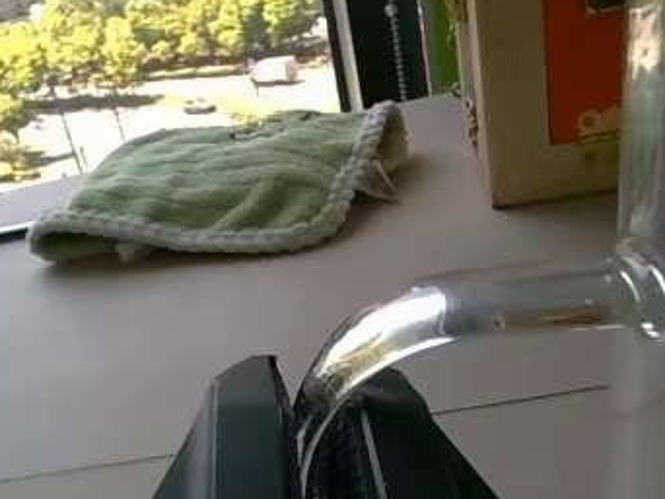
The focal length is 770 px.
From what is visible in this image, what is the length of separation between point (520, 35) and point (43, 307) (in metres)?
0.252

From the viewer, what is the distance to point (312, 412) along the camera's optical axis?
0.083 m

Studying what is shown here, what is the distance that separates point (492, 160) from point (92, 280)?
0.208 metres

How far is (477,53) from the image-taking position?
350 mm

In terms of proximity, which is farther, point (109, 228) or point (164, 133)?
point (164, 133)

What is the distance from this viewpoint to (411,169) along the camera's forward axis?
1.516 ft

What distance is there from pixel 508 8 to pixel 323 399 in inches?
11.37

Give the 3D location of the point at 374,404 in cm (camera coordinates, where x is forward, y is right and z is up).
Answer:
(8.0, 0.4, -1.6)

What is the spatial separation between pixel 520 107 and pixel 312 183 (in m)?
0.105

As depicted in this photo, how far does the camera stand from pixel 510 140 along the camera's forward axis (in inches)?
14.17

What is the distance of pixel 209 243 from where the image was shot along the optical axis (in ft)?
1.278

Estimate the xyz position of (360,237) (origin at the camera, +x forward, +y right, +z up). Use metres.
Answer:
(0.381, 0.013, 0.005)

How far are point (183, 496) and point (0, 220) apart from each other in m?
0.514

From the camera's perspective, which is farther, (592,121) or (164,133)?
(164,133)

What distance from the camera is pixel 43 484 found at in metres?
0.228

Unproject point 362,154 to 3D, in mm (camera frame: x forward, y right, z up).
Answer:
(428, 15, 50)

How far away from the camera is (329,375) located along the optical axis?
8.5 centimetres

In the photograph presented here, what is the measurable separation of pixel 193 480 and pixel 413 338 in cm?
3.0

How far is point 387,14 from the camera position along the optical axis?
0.746 m

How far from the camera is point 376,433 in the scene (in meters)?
0.075
